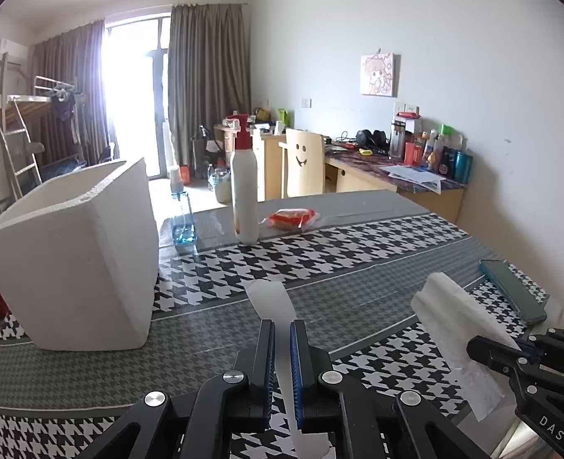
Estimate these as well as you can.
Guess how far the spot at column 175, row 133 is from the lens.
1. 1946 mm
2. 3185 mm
2

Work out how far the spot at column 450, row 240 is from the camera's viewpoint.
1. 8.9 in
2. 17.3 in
2

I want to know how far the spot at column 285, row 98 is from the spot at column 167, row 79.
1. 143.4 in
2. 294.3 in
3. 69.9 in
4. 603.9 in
3

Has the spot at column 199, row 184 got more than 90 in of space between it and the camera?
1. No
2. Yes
2

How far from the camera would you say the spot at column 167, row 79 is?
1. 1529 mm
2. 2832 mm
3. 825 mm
2

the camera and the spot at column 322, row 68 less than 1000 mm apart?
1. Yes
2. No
2

